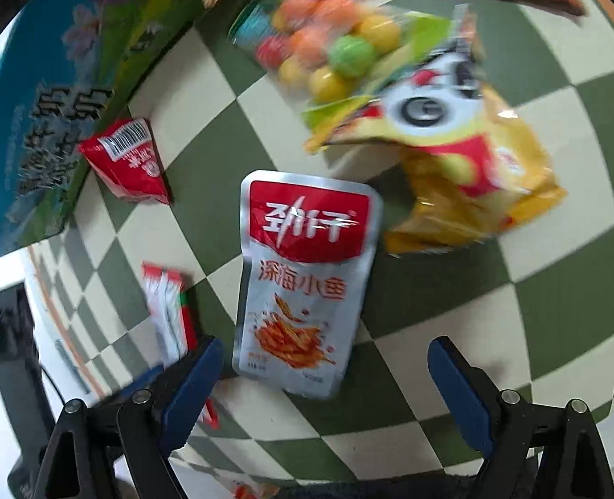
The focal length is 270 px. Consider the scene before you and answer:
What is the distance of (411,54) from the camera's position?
0.07m

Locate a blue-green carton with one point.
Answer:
[46,106]

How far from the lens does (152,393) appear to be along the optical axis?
67 mm

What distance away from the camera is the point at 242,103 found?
0.13 meters

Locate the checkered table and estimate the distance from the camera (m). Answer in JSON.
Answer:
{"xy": [549, 316], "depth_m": 0.098}

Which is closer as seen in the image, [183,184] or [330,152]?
[330,152]

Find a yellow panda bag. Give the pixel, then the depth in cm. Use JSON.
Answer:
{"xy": [460, 147], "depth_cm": 6.5}

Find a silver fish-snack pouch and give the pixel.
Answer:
[302, 281]

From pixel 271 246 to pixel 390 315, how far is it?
0.226 ft

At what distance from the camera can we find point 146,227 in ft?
0.58

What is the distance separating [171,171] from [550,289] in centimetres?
22.9

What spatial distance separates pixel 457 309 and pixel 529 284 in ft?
0.13

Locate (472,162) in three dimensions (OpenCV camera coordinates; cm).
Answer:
(4.6, -2.5, 6.5)

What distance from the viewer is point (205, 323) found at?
178 millimetres

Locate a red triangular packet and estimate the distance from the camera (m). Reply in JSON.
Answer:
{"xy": [126, 161], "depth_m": 0.144}

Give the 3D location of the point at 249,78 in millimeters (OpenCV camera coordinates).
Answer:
(-32, -90, 123)

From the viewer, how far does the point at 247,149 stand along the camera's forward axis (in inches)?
5.30

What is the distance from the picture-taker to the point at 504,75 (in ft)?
0.27

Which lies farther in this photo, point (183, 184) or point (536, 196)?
point (183, 184)

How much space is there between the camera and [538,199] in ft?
0.26

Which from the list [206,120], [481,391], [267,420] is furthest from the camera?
[267,420]

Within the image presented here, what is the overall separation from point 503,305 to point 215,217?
0.534ft
